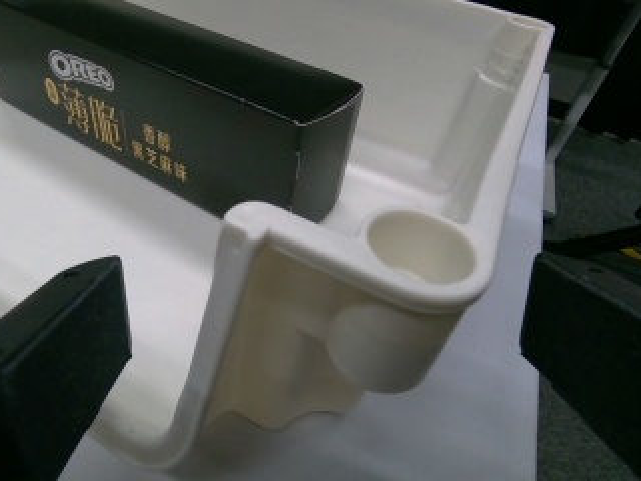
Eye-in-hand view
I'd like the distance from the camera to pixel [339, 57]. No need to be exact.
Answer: It's roughly 232 mm from the lens.
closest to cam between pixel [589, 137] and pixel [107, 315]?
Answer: Pixel [107, 315] is nearer the lens.
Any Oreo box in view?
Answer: yep
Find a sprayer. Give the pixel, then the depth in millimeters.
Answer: I don't see any sprayer in this image.
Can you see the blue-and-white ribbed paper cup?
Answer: nope
